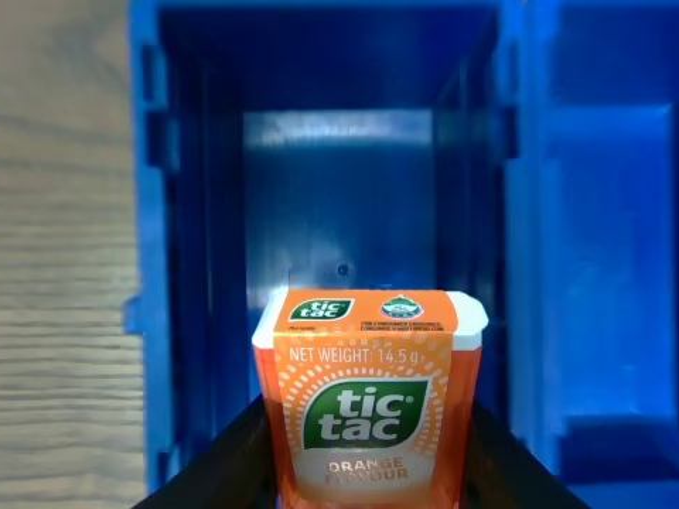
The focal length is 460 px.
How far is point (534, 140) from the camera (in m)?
0.110
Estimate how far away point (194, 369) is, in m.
0.127
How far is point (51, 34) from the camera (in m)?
0.193
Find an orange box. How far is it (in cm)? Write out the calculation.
Pixel: (367, 352)
Opposite edges: (265, 399), (471, 399)
Apparent span = 471 - 265 = 206 px
Physical span ~ 3.4 cm
Distance = focal length * physical span / apparent span = 460 * 3.4 / 206 = 7.6 cm
